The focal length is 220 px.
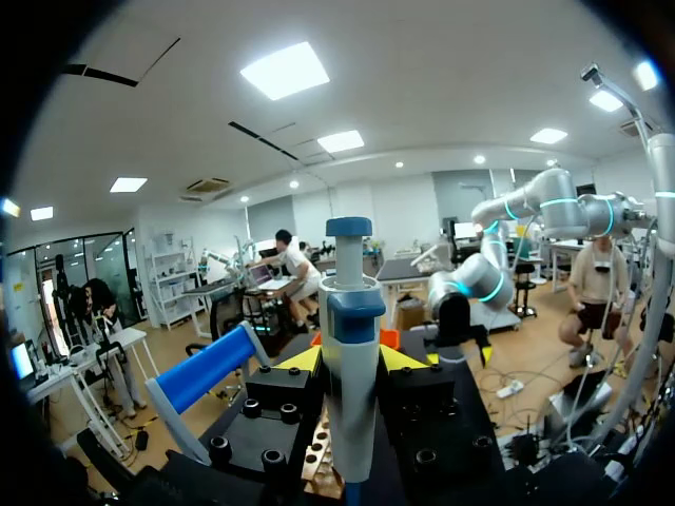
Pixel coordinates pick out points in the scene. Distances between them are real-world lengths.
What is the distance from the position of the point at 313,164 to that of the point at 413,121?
2.063 meters

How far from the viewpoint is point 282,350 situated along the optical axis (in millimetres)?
2381

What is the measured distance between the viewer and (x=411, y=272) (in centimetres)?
214.3

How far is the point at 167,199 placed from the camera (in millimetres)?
3340

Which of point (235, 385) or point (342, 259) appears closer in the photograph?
point (342, 259)

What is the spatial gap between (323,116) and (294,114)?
35.8 centimetres

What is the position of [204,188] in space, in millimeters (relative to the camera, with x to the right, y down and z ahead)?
(-2824, -1482, 3528)

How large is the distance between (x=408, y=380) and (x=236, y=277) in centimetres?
321.0

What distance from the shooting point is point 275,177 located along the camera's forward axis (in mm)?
4028

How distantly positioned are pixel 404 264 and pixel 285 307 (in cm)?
163.7

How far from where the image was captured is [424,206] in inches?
203.77

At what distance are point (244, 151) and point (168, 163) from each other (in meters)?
1.158

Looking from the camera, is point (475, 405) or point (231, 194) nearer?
point (475, 405)

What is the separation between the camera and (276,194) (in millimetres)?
5294

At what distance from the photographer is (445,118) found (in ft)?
7.895

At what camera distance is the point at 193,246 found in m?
4.146

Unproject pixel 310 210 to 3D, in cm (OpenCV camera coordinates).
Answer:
(-100.1, -140.7, 569.9)

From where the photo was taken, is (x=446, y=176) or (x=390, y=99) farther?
(x=446, y=176)

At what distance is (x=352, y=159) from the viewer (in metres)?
3.778

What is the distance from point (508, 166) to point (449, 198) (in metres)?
1.984

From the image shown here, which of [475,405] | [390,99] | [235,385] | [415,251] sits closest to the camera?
[475,405]

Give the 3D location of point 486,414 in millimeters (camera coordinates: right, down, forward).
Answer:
(321, 351, 359)

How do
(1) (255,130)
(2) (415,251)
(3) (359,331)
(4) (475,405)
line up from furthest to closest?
(2) (415,251), (1) (255,130), (4) (475,405), (3) (359,331)
